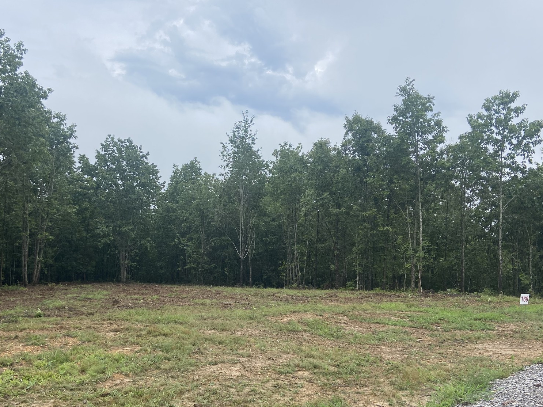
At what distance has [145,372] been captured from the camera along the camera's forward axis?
616 cm

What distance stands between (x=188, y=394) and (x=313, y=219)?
87.0 ft

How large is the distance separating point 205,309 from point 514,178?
21319 mm

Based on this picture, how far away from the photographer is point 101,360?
21.5 ft

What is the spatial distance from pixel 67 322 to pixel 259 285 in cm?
2597

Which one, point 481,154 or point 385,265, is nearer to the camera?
point 481,154

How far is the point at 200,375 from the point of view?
6.17 meters

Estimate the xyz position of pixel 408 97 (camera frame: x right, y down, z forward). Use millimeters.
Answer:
(8628, -6714, 25089)

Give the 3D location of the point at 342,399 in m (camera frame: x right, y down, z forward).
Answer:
(1.01, 2.85, 5.41)

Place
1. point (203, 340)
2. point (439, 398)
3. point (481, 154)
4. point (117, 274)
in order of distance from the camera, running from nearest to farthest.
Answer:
1. point (439, 398)
2. point (203, 340)
3. point (481, 154)
4. point (117, 274)

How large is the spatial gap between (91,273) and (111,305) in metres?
28.3

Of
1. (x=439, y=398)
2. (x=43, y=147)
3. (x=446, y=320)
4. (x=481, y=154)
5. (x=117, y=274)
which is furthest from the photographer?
(x=117, y=274)

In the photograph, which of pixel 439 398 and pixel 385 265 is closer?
pixel 439 398

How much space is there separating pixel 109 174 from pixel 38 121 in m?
13.5

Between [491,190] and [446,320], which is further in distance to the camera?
[491,190]

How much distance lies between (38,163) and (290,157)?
18147 mm

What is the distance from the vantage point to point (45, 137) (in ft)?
78.4

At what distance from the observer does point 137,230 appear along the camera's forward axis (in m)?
32.0

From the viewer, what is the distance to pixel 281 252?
36.4m

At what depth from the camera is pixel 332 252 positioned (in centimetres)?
3267

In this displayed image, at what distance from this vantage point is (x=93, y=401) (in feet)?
16.0

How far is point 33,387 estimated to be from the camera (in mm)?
5268

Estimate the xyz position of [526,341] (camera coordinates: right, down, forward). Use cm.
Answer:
(638, 350, 986)
